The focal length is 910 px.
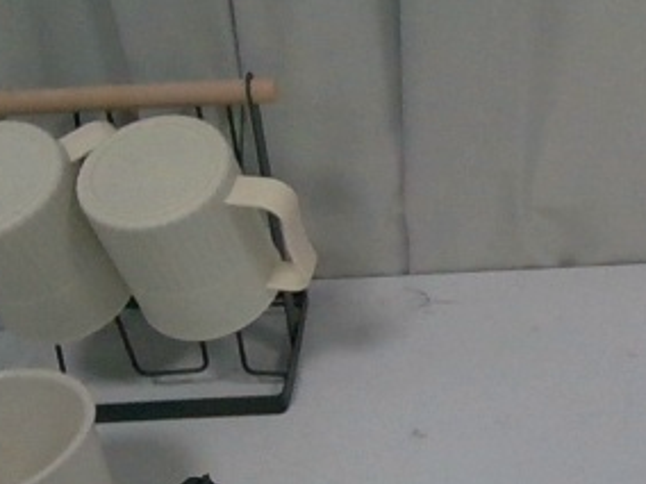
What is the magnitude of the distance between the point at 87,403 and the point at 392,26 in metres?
0.277

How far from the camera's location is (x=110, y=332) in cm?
60.4

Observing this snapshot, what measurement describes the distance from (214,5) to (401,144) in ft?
0.459

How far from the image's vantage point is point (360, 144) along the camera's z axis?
58.3 centimetres

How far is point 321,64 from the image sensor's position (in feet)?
1.820

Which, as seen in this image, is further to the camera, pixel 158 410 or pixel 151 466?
pixel 158 410

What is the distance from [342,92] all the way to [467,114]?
7.9cm

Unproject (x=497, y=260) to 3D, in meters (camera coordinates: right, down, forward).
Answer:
(0.124, 0.013, 0.637)

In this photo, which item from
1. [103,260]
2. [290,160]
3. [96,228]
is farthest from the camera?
[290,160]

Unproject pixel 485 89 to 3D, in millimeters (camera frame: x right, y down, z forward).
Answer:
(100, -94, 554)

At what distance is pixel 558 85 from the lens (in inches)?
21.69

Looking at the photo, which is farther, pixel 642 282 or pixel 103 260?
pixel 642 282

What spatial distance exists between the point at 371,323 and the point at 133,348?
0.492 ft

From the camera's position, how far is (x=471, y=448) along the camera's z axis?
484mm

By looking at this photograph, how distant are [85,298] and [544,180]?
0.967 feet

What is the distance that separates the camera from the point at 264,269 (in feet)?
1.611

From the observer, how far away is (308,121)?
0.577 m

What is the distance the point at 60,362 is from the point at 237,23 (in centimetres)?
22.1

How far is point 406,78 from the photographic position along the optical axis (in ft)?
1.815

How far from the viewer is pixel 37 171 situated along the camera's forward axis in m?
0.457

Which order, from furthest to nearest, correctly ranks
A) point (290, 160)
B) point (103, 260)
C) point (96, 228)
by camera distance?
point (290, 160) → point (103, 260) → point (96, 228)

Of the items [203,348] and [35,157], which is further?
[203,348]

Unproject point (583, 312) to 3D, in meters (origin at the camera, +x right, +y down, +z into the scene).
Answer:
(0.173, 0.047, 0.587)
